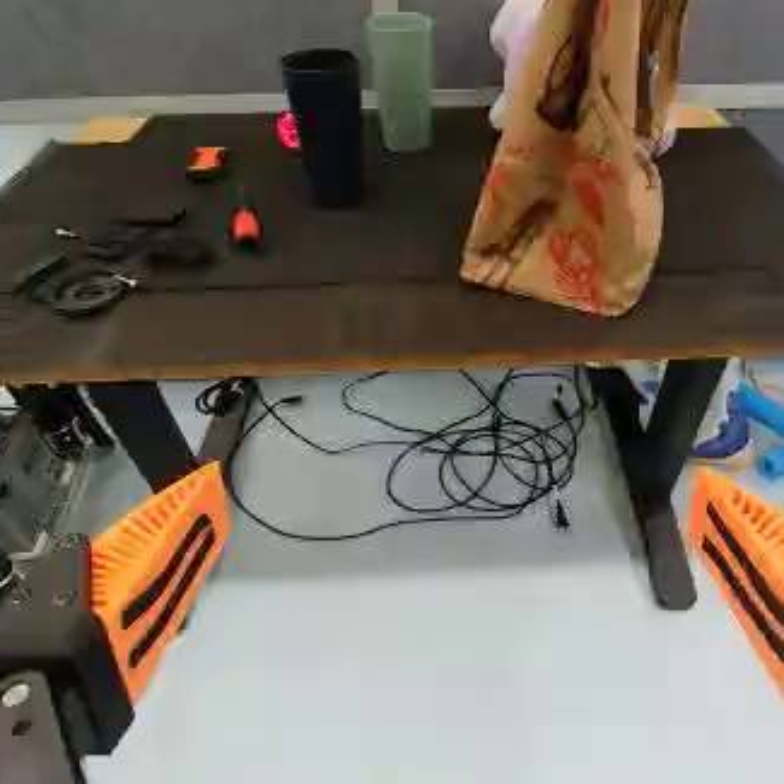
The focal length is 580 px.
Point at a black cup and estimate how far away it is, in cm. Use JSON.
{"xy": [322, 124], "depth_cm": 66.1}
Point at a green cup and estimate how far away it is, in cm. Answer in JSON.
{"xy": [399, 80], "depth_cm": 77.7}
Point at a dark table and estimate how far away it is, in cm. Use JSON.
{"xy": [317, 305], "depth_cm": 60.4}
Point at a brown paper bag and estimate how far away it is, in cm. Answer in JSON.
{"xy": [570, 208], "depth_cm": 55.3}
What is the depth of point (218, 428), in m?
1.262
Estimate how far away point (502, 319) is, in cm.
58.8
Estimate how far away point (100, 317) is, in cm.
58.8
